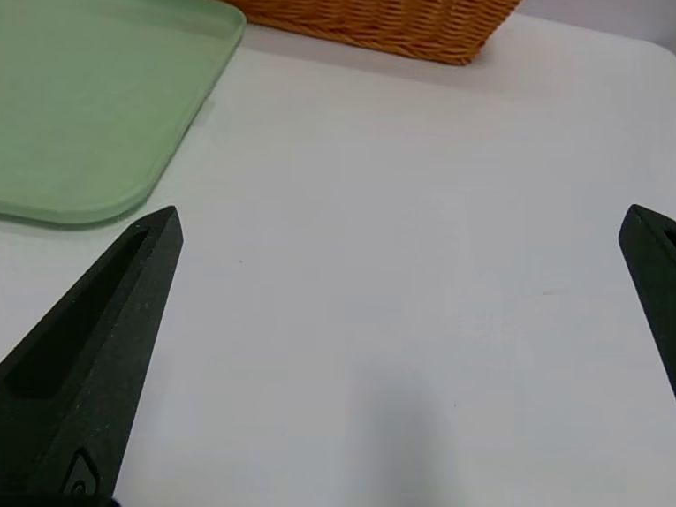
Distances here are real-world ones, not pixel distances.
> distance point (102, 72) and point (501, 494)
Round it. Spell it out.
Thirty-three centimetres.
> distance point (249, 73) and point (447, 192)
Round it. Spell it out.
Seventeen centimetres.
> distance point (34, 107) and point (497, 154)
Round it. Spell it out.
Twenty-seven centimetres.
